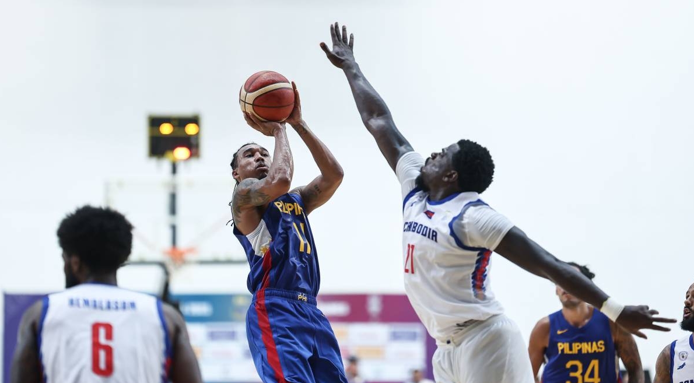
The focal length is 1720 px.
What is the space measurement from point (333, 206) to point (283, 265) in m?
19.7

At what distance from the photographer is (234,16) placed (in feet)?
100

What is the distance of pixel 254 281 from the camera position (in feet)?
32.4

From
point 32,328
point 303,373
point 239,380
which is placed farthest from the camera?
point 239,380

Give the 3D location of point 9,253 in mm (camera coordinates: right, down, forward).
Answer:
(-5781, 1067, 29355)

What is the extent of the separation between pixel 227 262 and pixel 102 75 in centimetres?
447

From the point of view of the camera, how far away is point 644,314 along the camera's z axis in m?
8.18

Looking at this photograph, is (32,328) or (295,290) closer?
(32,328)

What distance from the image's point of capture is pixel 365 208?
96.2ft

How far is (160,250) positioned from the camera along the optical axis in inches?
1126

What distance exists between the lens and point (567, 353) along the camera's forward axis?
13.1m

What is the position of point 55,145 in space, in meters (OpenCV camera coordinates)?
(-5.01, -0.79, 29.51)

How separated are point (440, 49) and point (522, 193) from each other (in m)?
2.95

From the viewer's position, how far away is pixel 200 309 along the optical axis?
2850 centimetres

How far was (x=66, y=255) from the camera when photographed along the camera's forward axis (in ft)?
23.0

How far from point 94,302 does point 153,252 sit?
2204 centimetres

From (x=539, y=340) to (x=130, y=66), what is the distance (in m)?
17.9

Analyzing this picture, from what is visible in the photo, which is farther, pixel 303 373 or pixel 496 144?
pixel 496 144

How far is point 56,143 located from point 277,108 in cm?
1937

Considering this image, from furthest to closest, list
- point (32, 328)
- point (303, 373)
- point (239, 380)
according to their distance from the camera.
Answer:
point (239, 380), point (303, 373), point (32, 328)

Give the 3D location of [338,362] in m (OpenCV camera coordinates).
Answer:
(-0.05, 0.96, 9.67)

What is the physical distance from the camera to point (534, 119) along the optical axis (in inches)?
1135

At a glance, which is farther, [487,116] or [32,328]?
[487,116]
